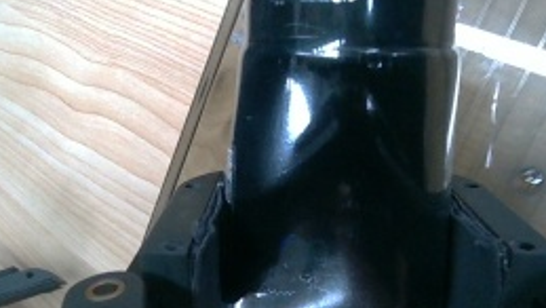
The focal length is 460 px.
the point at column 186, row 77 camera depth: 21.0 centimetres
which nearer the point at column 458, row 106 vs the point at column 439, row 70: the point at column 439, row 70
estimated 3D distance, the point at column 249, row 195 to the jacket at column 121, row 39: not in this picture
